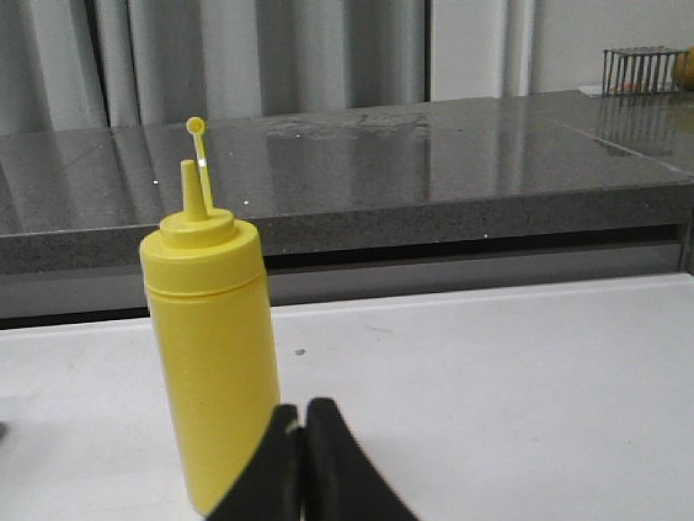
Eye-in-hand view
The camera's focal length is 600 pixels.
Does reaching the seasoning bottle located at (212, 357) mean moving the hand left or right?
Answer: left
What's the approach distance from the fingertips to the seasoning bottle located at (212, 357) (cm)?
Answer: 17.2 centimeters
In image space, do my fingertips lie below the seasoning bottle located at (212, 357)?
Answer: yes
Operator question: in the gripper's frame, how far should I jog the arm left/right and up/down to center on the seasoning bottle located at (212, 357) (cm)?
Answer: 5.0 centimeters left / 7.1 centimeters down
